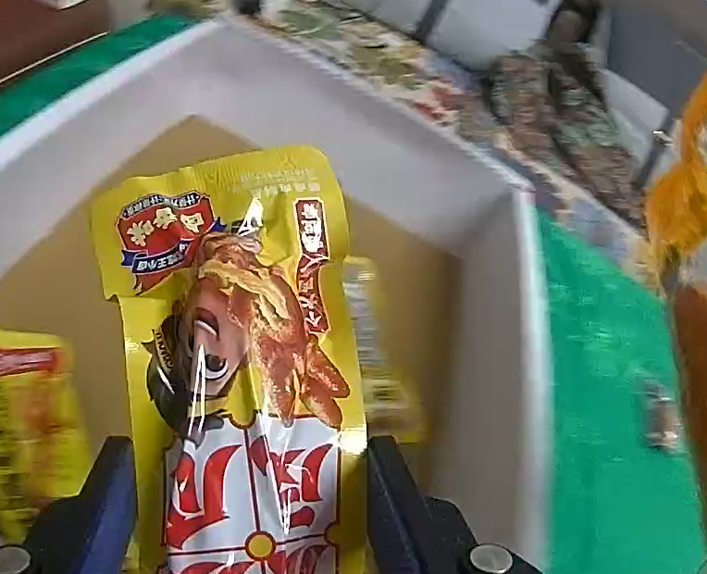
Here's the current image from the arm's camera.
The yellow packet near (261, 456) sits 10.2 cm from the camera.
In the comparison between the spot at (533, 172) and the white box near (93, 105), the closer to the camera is the white box near (93, 105).
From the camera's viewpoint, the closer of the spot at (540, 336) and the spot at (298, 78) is the spot at (540, 336).
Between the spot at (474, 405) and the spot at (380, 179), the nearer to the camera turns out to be the spot at (474, 405).
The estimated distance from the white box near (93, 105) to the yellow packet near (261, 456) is 27.1 cm.
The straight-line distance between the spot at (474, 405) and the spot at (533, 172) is 77.8 cm.
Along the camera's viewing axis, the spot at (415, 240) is 53.0 cm out.
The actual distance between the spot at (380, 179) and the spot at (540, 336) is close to 23.0 cm.
